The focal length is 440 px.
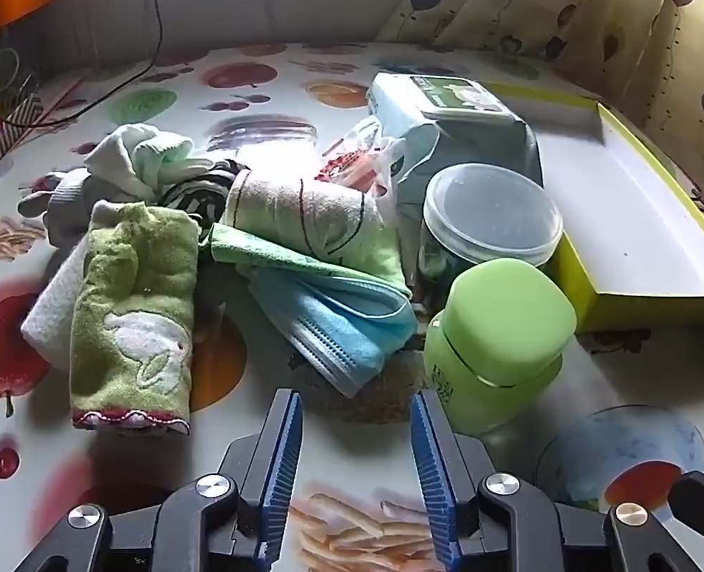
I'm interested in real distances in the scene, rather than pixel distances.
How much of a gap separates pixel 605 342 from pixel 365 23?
1.931 ft

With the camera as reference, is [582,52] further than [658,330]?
Yes

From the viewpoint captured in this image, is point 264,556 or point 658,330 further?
point 658,330

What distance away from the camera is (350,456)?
0.577 ft

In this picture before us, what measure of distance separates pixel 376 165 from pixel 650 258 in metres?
0.211

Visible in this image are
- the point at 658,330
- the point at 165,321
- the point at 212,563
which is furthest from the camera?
the point at 658,330

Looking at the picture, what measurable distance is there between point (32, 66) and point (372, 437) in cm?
73.1

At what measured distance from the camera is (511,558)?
0.058 metres

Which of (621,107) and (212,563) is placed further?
(621,107)

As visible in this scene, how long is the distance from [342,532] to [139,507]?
87 mm

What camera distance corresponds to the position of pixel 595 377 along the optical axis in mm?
203

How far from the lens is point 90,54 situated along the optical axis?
1.791 feet

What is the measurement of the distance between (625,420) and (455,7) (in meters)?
0.591

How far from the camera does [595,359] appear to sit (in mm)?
212

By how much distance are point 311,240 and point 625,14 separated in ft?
2.328

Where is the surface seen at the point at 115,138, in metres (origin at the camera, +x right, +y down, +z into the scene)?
(-0.135, -0.085, 0.212)

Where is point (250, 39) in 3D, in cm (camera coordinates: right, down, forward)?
(-15.9, -38.7, 59.2)

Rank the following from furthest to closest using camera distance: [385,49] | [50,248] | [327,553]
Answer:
1. [385,49]
2. [50,248]
3. [327,553]

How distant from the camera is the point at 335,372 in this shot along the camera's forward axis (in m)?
0.181

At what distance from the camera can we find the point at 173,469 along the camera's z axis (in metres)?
0.166

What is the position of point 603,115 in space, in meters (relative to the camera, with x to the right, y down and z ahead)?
(0.267, -0.182, 0.380)

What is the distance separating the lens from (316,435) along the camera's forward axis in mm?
182

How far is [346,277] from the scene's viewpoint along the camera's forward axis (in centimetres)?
20.5
